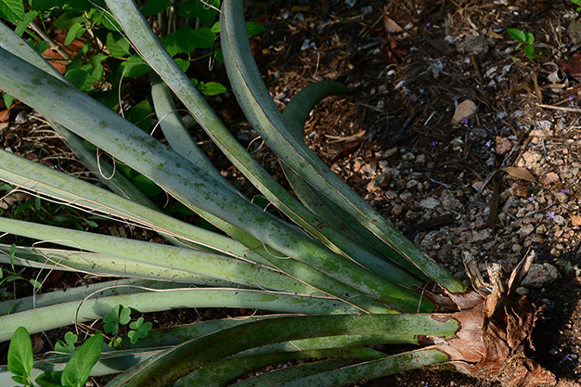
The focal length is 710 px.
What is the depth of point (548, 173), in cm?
103.4
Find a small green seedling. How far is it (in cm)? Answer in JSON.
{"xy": [122, 322], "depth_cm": 83.1}
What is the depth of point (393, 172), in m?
1.122
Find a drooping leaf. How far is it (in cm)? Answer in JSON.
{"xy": [83, 362], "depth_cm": 74.7}
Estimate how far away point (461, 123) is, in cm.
113.5
